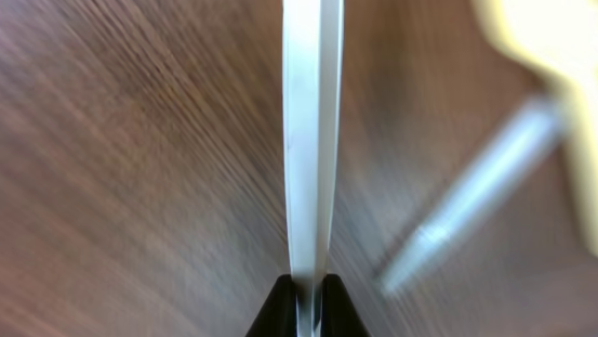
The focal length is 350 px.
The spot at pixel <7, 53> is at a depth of 0.086 metres.
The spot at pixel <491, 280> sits 0.145 metres from the camera.
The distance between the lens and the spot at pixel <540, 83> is 0.096 metres.
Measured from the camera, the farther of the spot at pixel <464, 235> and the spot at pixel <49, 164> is the spot at pixel <464, 235>.
